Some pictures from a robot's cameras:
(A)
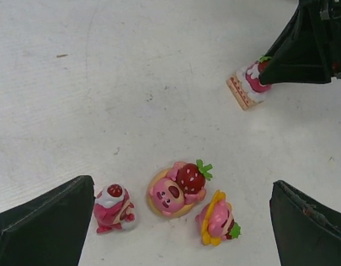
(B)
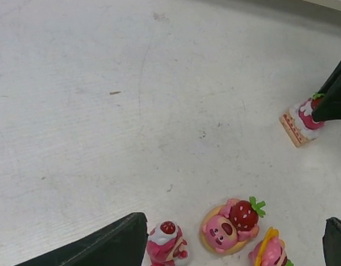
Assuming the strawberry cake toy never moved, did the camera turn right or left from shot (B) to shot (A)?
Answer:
right
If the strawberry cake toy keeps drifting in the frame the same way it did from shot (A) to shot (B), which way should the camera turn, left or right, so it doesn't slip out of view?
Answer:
right
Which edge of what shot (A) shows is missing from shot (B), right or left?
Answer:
right
